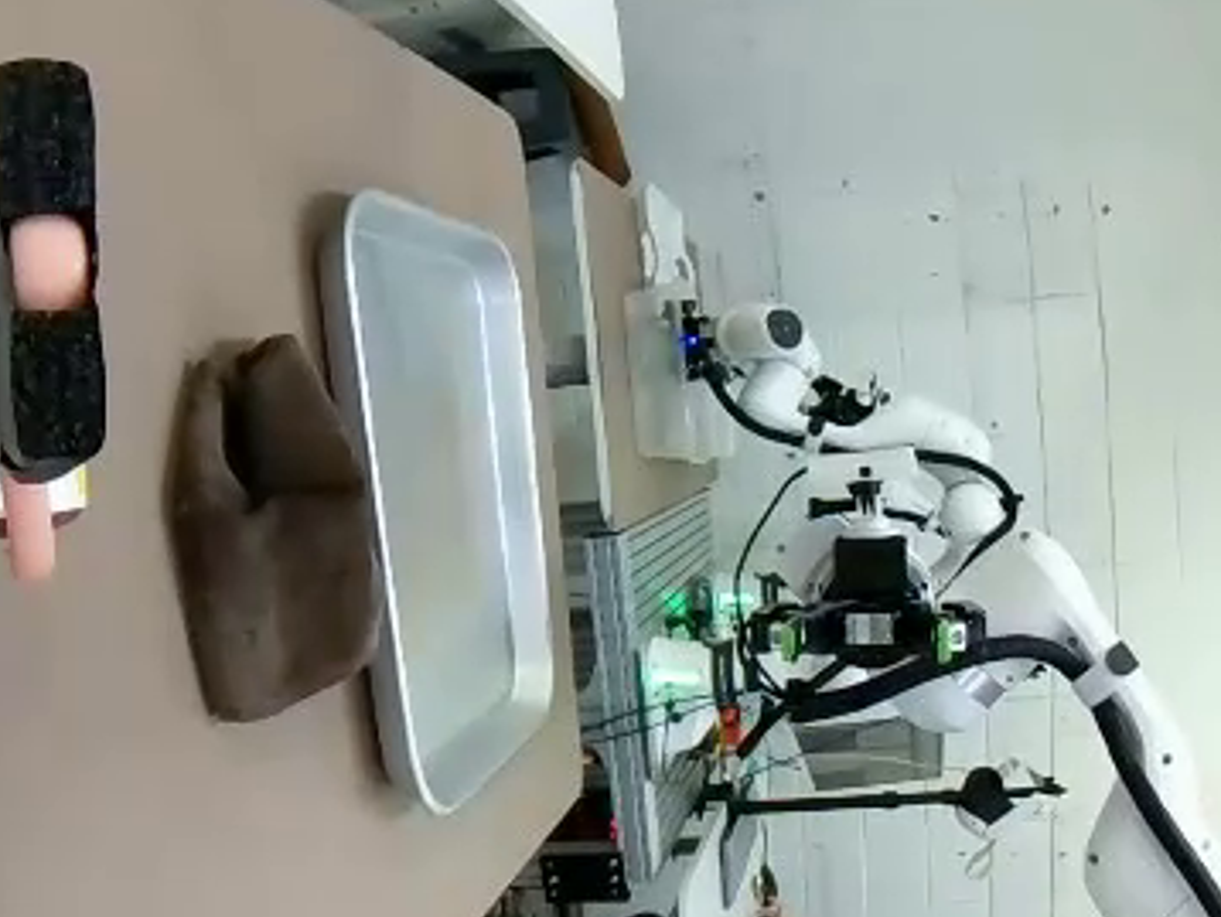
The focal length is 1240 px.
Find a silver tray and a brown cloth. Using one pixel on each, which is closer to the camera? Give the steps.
Silver tray: at (424, 332), depth ≈ 78.5 cm
Brown cloth: at (274, 536), depth ≈ 53.8 cm
Compare the depths: 53.8 < 78.5
Answer: brown cloth
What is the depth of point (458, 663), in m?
0.816
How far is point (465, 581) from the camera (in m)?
0.834
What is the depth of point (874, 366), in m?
3.526
